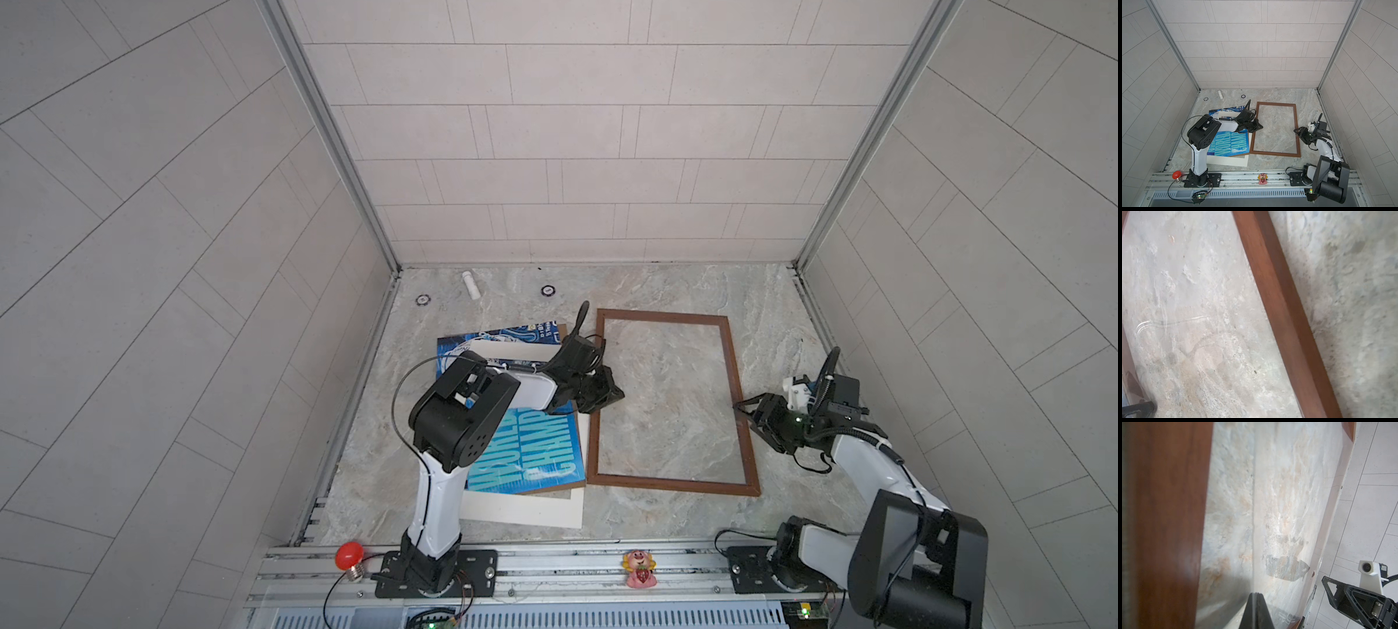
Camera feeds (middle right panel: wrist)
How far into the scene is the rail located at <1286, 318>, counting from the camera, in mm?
Approximately 124 mm.
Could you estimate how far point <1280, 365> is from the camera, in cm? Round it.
Approximately 14 cm.
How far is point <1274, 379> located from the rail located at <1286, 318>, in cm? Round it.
Approximately 5 cm.
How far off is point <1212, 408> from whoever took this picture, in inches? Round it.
Approximately 8 in.
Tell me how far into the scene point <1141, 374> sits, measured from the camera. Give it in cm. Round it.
Approximately 32 cm.
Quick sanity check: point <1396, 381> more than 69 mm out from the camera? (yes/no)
Yes.
